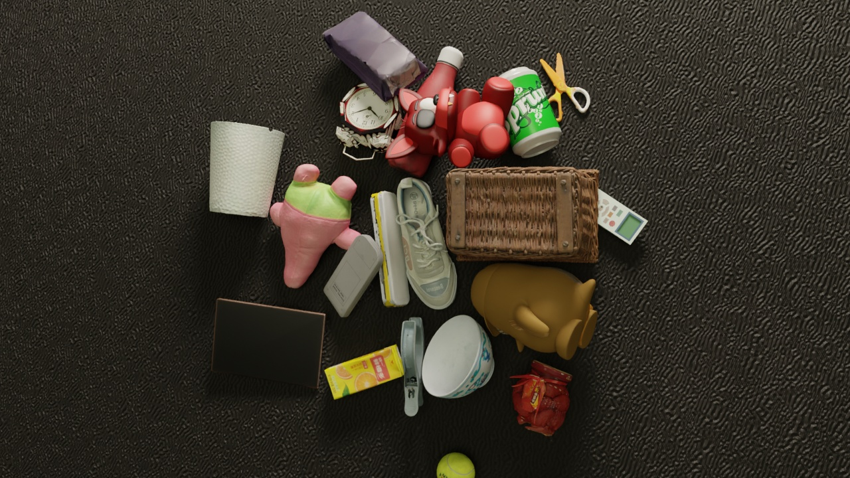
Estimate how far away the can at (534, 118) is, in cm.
105.6
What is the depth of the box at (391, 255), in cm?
109.7
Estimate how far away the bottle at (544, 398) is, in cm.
100.9
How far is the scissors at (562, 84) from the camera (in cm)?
108.3
